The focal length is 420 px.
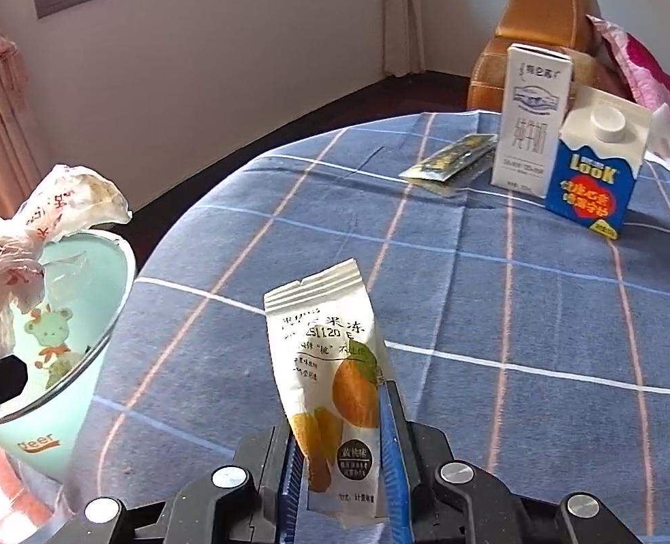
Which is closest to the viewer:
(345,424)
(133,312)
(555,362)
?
(345,424)

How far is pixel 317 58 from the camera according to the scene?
1.867 meters

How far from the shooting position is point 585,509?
0.060 meters

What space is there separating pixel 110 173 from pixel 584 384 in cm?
139.5

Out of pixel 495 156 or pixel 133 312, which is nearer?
pixel 133 312

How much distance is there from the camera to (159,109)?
128.9 centimetres

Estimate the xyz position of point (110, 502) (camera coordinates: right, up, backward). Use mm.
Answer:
(-43, -44, -64)

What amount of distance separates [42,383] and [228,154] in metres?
1.393

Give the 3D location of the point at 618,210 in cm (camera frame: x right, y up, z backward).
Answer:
(23.3, 5.4, -28.8)

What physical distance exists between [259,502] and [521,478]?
0.149m

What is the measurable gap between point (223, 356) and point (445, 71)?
269.5cm

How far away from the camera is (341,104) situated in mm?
2145

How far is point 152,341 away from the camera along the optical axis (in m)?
0.233

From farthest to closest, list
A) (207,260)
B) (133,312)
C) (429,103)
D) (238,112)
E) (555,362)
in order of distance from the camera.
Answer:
(429,103)
(238,112)
(207,260)
(133,312)
(555,362)

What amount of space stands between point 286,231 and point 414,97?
7.806 feet

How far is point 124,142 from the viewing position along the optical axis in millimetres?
1218

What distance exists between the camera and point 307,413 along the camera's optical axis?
106mm

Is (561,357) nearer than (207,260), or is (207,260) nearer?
(561,357)

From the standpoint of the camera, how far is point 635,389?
193 mm

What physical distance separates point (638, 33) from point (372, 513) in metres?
2.652

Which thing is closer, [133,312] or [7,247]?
[7,247]

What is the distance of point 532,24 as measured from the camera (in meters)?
1.051

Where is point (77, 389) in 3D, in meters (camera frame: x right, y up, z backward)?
(-0.172, -0.076, -0.235)
